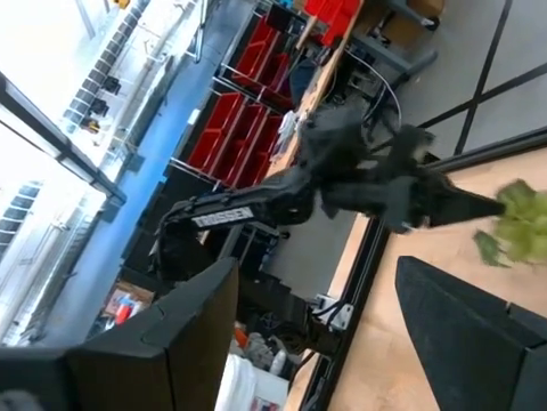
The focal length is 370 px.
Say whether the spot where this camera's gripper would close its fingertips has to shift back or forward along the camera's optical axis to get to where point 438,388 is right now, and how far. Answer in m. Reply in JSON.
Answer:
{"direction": "back", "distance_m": 0.027}

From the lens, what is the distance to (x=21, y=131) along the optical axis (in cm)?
224.4

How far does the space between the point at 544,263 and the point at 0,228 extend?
4.270 metres

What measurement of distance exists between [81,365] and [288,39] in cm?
521.6

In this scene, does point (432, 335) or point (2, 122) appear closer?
point (432, 335)

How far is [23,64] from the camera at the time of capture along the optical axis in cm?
318.8

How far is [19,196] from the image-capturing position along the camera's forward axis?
3.605 m

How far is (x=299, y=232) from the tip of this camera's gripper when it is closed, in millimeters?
4224

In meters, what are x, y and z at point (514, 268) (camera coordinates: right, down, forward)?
(0.296, 0.078, 0.443)

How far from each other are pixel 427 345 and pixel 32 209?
4485mm

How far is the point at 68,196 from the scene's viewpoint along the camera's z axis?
4.220 metres

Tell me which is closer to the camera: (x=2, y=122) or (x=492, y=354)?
(x=492, y=354)

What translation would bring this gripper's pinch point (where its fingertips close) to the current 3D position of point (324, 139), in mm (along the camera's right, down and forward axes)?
(44, -93, 306)

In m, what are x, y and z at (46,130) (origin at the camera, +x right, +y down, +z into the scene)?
(-1.518, -0.498, 2.472)

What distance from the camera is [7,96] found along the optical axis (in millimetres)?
1924

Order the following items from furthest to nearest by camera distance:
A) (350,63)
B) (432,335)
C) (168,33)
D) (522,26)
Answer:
(168,33)
(350,63)
(522,26)
(432,335)

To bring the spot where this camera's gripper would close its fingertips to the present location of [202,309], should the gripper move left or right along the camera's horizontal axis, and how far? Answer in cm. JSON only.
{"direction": "left", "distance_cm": 2.7}

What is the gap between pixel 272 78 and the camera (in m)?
4.795

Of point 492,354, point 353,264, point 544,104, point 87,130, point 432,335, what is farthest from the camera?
point 87,130

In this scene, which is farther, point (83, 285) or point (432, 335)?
point (83, 285)

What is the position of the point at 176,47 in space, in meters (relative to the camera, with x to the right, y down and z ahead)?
(-1.276, -2.068, 4.846)

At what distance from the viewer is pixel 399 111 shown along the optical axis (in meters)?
3.121

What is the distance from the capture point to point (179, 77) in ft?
16.345

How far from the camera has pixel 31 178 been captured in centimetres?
369.0

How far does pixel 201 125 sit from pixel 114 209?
153.3 centimetres

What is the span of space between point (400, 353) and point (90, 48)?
441.4cm

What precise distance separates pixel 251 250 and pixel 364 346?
3.813 m
